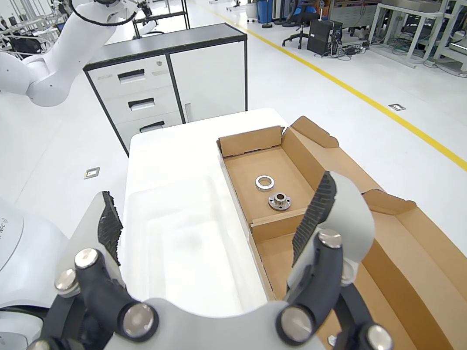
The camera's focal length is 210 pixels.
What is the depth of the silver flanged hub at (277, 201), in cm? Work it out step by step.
True size ≈ 5.6 cm
Endpoints: (268, 201), (290, 201)
Apparent size = 290 − 268 = 22 px
Depth = focal length × true size / apparent size = 210 × 5.6 / 22 = 53.5 cm
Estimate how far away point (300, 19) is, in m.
3.380
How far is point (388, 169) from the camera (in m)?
1.471
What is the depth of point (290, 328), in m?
0.056
